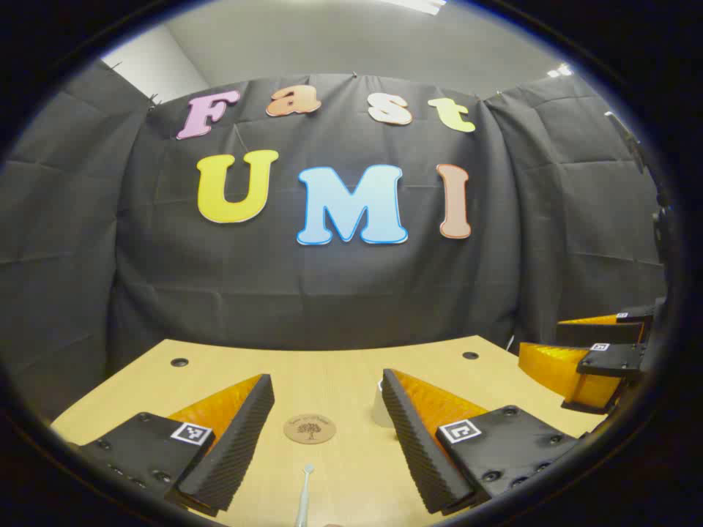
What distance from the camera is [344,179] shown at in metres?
0.65

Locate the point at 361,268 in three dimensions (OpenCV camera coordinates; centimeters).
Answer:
(2.8, 1.5, 65.8)

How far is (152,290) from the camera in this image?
0.56 meters

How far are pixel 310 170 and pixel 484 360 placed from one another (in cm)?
75.0

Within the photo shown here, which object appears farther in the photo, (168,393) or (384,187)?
(384,187)

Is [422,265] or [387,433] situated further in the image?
[422,265]

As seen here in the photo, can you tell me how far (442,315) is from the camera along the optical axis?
68.4cm

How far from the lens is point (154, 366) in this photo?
32.0 centimetres

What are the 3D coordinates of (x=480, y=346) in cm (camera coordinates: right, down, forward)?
(36.6, 25.5, 54.3)

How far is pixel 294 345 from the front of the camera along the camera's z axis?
2.042 feet

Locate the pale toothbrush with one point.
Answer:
[304,495]

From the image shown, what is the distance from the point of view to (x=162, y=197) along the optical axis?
574 millimetres

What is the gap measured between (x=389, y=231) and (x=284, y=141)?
46.5 cm

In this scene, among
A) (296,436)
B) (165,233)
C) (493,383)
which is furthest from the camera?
(165,233)

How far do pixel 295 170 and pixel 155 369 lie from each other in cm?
70.1

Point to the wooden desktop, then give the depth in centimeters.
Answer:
(269, 365), 44.5 centimeters

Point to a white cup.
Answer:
(381, 410)

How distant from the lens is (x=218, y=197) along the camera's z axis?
60.2 centimetres

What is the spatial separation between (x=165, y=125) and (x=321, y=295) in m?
1.01

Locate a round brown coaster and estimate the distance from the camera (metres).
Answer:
[310,427], 0.261 metres

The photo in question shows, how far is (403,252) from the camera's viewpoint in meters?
0.67
